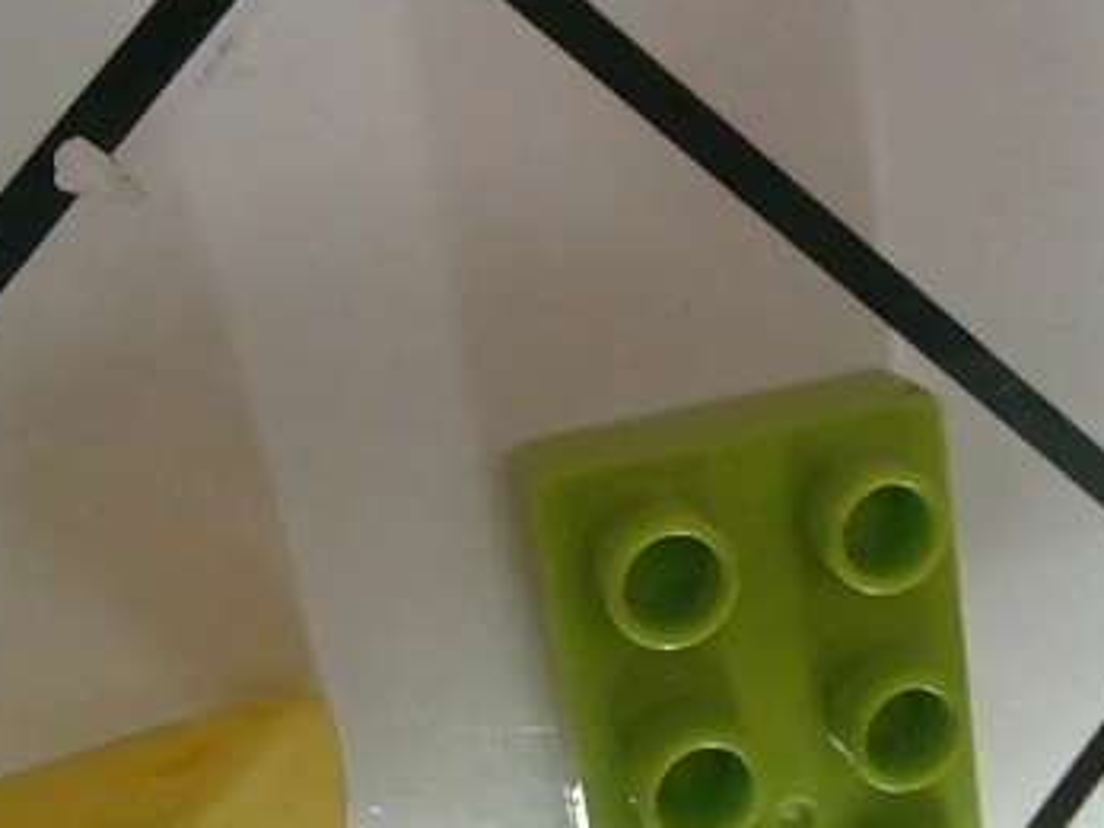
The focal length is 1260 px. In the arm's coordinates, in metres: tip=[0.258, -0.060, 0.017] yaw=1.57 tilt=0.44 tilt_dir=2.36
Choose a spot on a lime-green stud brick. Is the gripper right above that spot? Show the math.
Lime-green stud brick: at (749, 555)
Spot straight below the gripper: (723, 750)
Error right in the picture: about 0.003 m
Error up in the picture: about 0.014 m
Picture right, in the arm's axes = (cos(yaw), sin(yaw)) = (cos(1.57), sin(1.57)) = (0.001, 1.000)
Picture up, in the arm's axes = (-sin(yaw), cos(yaw)) = (-1.000, 0.001)
Move = error right * picture right + error up * picture up = 0.003 * (0.001, 1.000) + 0.014 * (-1.000, 0.001) = (-0.014, 0.003) m
Goal = tip + move = (0.258, -0.060) + (-0.014, 0.003) = (0.244, -0.057) m
Length of the move = sqrt((-0.014)^2 + 0.003^2) = 0.014 m
Lined up (within 0.02 m)? 0.014 < 0.02, so yes
